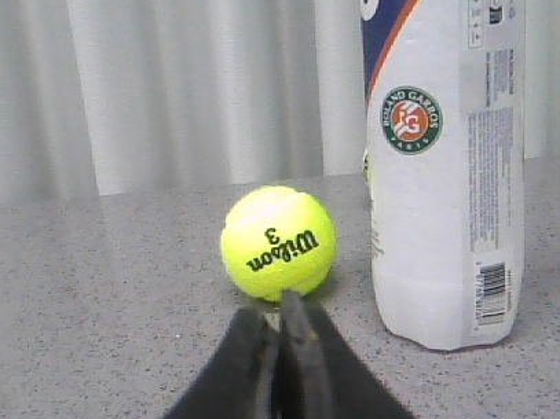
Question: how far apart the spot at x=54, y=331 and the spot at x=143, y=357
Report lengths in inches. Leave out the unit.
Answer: 2.8

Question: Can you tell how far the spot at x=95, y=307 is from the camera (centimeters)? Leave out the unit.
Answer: 41.7

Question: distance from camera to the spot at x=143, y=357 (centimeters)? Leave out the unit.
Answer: 35.1

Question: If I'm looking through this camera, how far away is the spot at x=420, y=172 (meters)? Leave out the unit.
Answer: 0.300

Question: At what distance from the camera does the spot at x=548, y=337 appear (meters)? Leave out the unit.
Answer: 0.333

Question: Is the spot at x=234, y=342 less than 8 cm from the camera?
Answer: Nope

